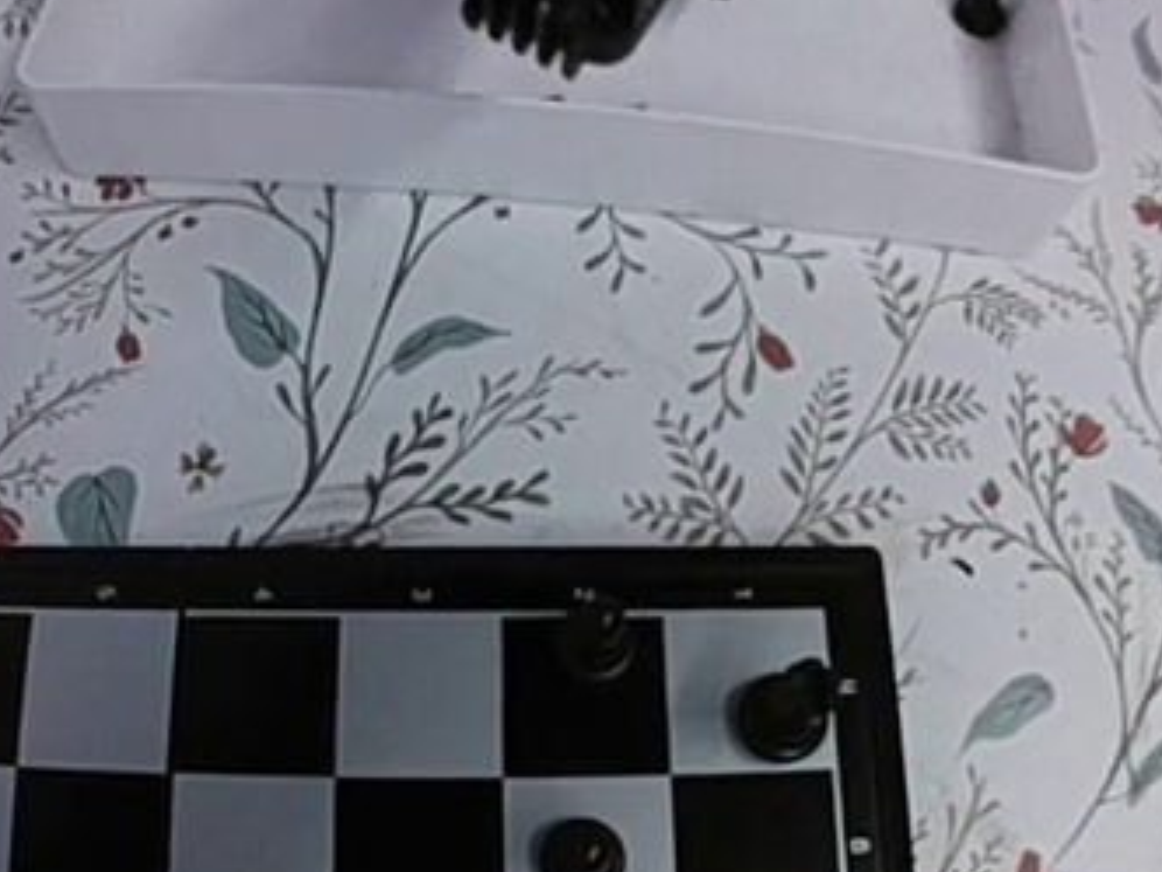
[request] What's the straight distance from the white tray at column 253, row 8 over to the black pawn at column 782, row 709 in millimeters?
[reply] 236 millimetres
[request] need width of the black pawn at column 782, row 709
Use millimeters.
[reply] 19 millimetres
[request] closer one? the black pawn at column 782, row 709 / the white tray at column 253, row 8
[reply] the black pawn
